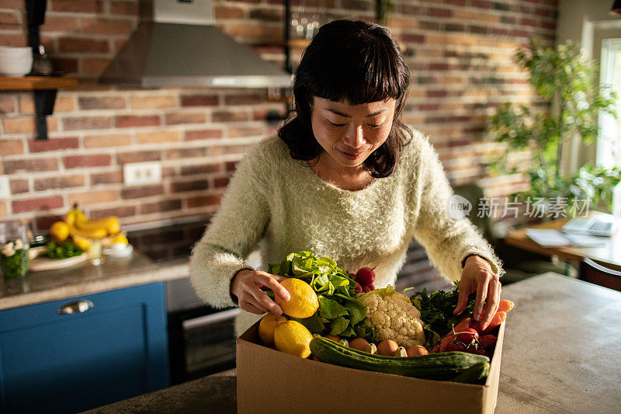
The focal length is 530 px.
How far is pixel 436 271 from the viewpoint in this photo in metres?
3.71

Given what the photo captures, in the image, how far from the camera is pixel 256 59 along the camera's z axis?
7.68 ft

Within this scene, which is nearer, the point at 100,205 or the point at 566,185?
the point at 100,205

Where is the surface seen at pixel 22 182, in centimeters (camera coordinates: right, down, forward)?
(-121, -10, 221)

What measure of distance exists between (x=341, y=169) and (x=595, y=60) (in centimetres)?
361

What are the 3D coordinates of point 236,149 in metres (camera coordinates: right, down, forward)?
(-0.39, -0.30, 2.75)

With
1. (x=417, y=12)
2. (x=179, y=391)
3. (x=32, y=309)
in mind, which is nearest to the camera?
(x=179, y=391)

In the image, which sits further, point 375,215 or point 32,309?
point 32,309

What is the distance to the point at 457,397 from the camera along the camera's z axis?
753mm

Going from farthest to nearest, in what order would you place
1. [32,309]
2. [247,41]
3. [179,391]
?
[247,41], [32,309], [179,391]

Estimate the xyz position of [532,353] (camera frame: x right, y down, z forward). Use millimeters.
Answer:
(544, 357, 1287)

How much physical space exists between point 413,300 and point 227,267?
389 mm

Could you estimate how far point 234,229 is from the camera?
125 cm

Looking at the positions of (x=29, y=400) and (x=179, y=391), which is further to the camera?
(x=29, y=400)

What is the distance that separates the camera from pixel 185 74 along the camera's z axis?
2066mm

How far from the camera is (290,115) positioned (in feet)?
4.73

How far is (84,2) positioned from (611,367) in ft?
7.56

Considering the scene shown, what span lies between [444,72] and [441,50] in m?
0.15

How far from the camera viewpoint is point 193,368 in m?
2.20

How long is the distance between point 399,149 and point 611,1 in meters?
3.43

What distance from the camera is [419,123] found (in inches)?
138

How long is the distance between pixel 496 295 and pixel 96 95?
6.40 ft

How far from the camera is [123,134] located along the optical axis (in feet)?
7.92
